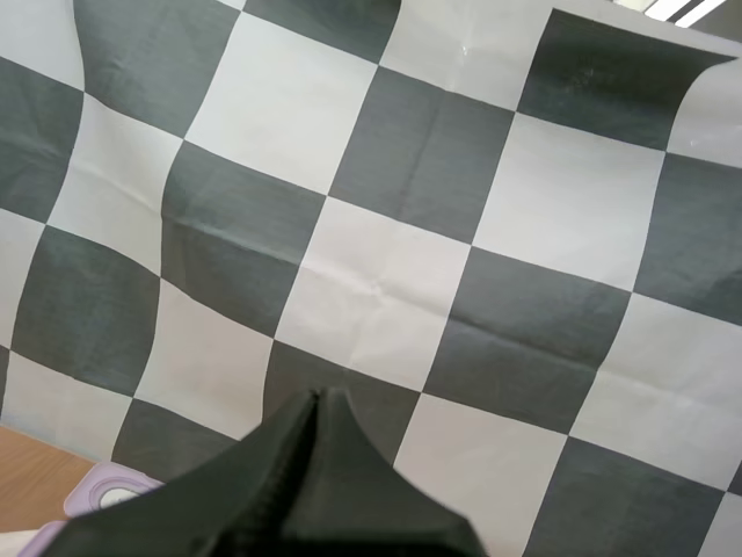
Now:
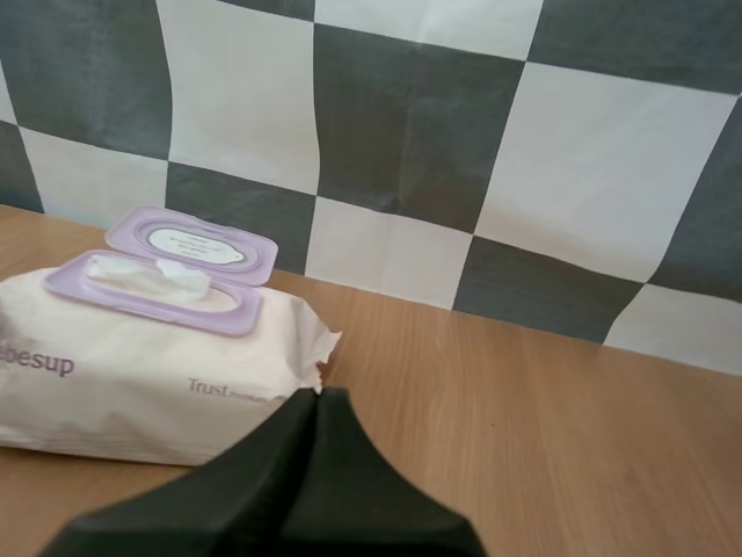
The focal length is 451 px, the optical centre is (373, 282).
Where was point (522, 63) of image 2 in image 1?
[418, 393]
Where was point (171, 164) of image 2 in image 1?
[134, 400]
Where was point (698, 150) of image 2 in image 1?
[544, 469]
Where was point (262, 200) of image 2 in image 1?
[206, 444]
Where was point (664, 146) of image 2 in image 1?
[521, 463]
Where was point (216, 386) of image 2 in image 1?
out of view
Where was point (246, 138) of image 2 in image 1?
[204, 394]
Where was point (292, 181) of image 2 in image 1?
[236, 432]
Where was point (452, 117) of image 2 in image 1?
[367, 418]
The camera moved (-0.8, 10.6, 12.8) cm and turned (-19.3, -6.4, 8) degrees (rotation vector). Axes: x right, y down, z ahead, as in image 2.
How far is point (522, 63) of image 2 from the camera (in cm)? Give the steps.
Match in image 1: (418, 393)
Lens distortion: small
Corrected for the turn = (418, 393) rotated by (19.3, 6.4, -8) degrees = (473, 229)
Parallax in y = 229 - 63 = 166 px
Pixels from centre = 229 - 282 = -53 px
Depth = (focal length * move down - pixels from centre * move ahead) / parallax = (451 * 10.6 - (-53) * 12.8) / 166 = (4780.6 - (-678.4)) / 166 = 5459 / 166 = 32.9 cm
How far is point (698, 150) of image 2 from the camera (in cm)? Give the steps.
Match in image 1: (544, 469)
Lens distortion: small
Corrected for the turn = (544, 469) rotated by (19.3, 6.4, -8) degrees = (604, 285)
Parallax in y = 285 - 150 = 135 px
Pixels from centre = 285 - 282 = 3 px
Depth = (focal length * move down - pixels from centre * move ahead) / parallax = (451 * 10.6 - 3 * 12.8) / 135 = (4780.6 - 38.4) / 135 = 4742.2 / 135 = 35.1 cm
